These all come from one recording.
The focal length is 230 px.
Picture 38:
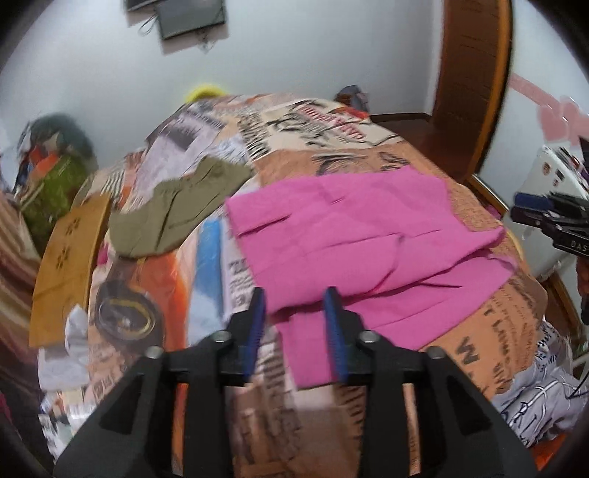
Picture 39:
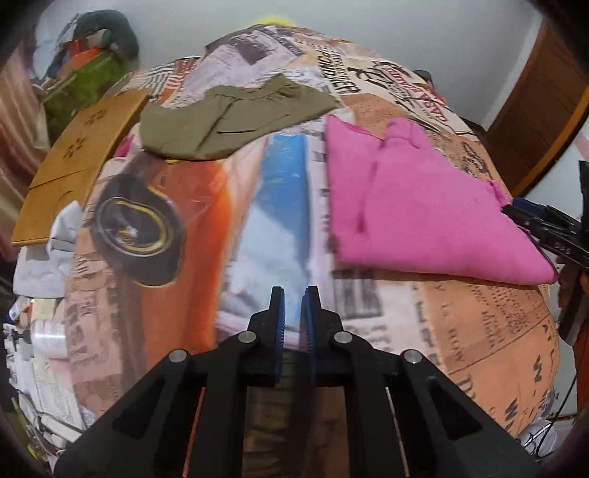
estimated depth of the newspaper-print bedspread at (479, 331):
0.100 metres
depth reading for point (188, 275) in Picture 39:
0.198 metres
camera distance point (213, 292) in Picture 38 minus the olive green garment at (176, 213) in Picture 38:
-0.196 metres
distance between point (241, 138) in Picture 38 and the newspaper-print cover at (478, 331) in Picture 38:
0.632 metres
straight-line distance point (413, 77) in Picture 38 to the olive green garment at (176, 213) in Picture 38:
2.319 metres
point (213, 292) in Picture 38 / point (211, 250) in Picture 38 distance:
0.061 metres
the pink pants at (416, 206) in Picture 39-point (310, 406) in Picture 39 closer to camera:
point (310, 406) in Picture 39
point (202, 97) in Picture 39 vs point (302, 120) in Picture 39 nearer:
point (302, 120) in Picture 39
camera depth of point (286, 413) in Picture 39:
0.101 metres
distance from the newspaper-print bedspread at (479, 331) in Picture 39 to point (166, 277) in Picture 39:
0.262 metres
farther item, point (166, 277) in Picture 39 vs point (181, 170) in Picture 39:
point (181, 170) in Picture 39
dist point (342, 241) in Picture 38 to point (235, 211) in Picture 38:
0.109 metres
